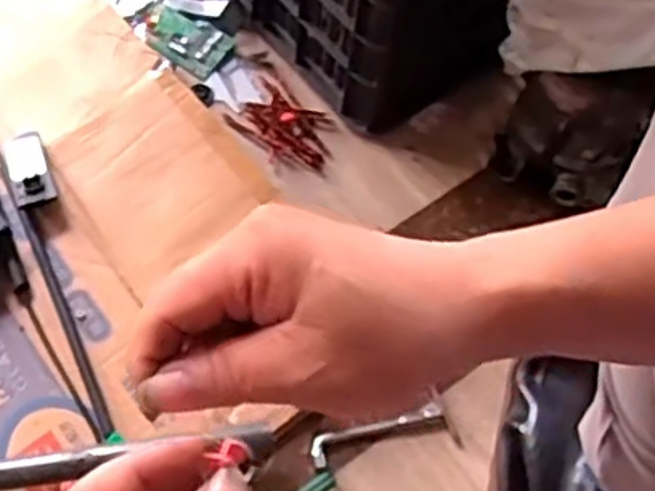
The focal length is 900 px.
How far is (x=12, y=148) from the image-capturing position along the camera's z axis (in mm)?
870

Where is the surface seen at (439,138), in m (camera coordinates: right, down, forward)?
(0.114, -0.113, 0.962)

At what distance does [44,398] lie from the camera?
76.9cm

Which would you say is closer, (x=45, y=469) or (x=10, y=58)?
(x=45, y=469)

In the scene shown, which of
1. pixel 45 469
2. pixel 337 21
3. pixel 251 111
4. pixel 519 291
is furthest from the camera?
pixel 251 111

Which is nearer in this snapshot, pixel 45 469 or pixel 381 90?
pixel 45 469

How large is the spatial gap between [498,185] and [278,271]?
646 mm

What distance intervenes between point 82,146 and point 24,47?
149 mm

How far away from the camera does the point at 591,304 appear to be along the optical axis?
32.2cm

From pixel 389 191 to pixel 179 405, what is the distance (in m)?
0.627

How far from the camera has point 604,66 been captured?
29.73 inches

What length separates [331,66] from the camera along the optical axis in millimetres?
931

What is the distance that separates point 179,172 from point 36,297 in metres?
0.182

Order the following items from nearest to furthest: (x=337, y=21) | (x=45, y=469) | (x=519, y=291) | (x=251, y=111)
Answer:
(x=519, y=291) → (x=45, y=469) → (x=337, y=21) → (x=251, y=111)

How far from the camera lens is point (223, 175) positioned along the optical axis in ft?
2.824

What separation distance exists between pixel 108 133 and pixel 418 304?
642 mm

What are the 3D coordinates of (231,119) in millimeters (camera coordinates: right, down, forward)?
(-101, -132, 927)

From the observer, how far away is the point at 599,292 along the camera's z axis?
31.9cm

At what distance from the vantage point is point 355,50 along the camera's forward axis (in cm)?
84.5

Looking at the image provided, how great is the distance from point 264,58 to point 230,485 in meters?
0.737

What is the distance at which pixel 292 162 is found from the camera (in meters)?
0.914

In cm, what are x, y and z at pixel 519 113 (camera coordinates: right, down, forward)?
(18.3, -13.0, 90.1)
